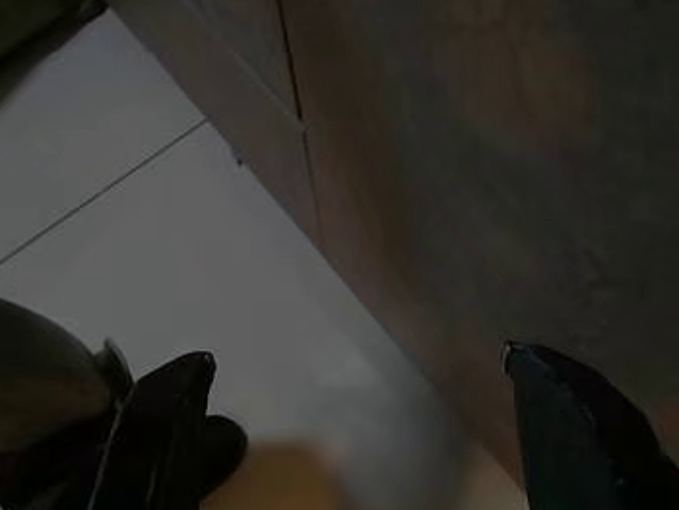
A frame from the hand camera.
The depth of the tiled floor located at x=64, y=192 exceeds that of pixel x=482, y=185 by 514 mm.
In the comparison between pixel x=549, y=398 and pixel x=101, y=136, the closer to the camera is pixel x=549, y=398.
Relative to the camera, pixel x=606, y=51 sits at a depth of 225 mm.
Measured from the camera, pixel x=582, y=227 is 295 mm away.
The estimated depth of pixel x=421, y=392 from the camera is 746 mm.
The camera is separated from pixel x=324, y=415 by 747 mm.
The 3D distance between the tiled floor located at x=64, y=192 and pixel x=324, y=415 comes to 382 mm.
